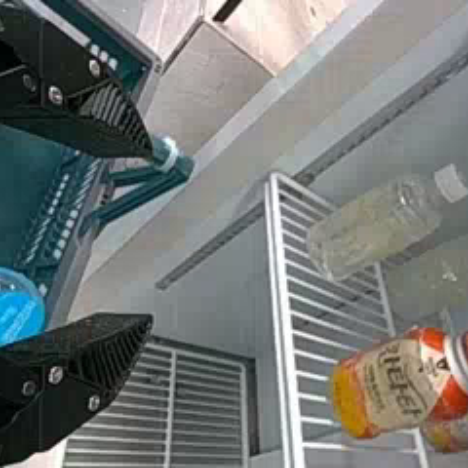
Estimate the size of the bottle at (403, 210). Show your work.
Real size ≈ 15.2 cm
Opposite edges: (312, 260), (461, 179)
Size in pixels = √((461 − 312)² + (260 − 179)²) = 170 px
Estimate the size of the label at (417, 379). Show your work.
Real size ≈ 6.1 cm
Opposite edges: (365, 393), (448, 372)
Size in pixels = √((448 − 365)² + (393 − 372)²) = 86 px
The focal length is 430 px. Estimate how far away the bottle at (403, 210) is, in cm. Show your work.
Depth = focal length × real size ÷ size in pixels = 430 × 15.2 ÷ 170 = 38.4 cm
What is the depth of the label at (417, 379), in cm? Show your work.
Depth = focal length × real size ÷ size in pixels = 430 × 6.1 ÷ 86 = 30.5 cm
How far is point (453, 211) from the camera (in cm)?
53.9
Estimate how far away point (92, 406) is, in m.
0.14
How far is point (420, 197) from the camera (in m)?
0.36
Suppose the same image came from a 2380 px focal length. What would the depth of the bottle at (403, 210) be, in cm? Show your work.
Depth = focal length × real size ÷ size in pixels = 2380 × 15.2 ÷ 170 = 212.8 cm
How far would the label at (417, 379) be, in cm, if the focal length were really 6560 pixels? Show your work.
Depth = focal length × real size ÷ size in pixels = 6560 × 6.1 ÷ 86 = 465.3 cm
